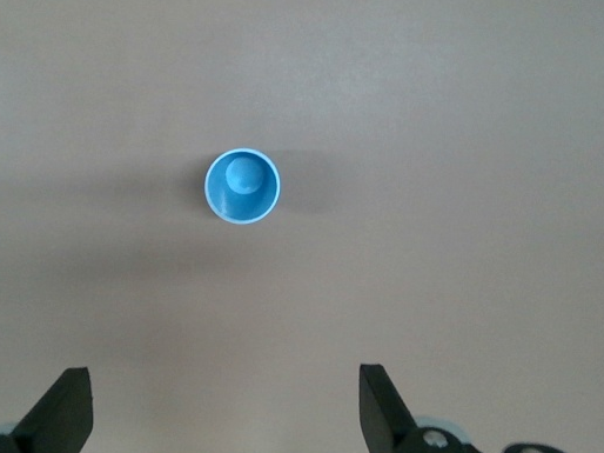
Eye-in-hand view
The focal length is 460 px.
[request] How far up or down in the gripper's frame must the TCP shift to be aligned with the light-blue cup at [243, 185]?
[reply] up: 40 millimeters
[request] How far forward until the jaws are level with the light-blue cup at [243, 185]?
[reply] about 418 millimeters
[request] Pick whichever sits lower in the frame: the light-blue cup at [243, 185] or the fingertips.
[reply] the fingertips
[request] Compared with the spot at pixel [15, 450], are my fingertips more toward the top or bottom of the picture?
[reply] top
